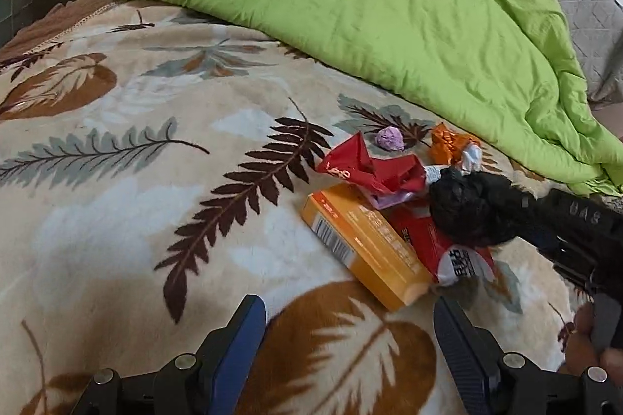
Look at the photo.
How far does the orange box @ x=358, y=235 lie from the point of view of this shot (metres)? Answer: It's about 0.213 m away.
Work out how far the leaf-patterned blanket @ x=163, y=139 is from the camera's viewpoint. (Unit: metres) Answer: About 0.203 m from the camera.
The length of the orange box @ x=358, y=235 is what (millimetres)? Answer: My estimate is 103 mm.
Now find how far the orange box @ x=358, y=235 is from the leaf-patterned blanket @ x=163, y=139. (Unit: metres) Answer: Looks like 0.172 m.
